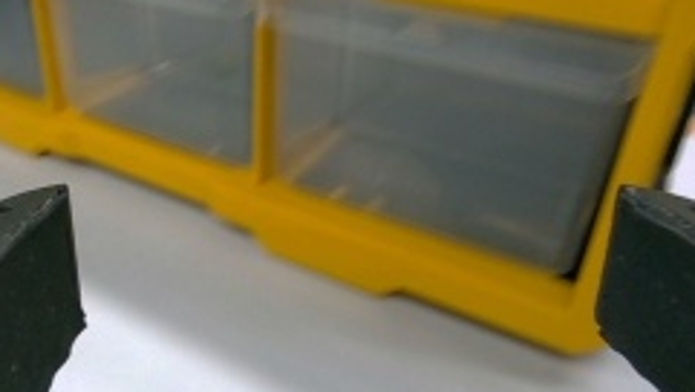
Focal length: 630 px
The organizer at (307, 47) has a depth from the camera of 0.214 meters.
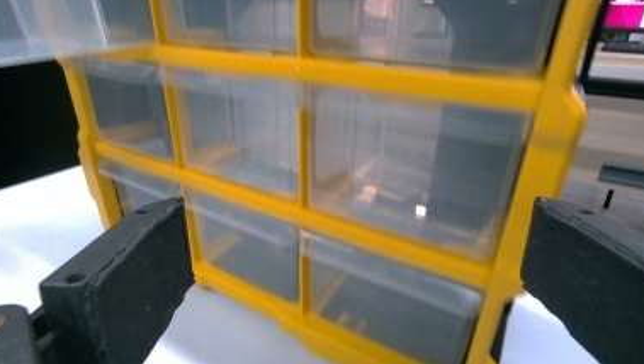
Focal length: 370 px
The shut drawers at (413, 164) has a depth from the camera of 0.195 meters.
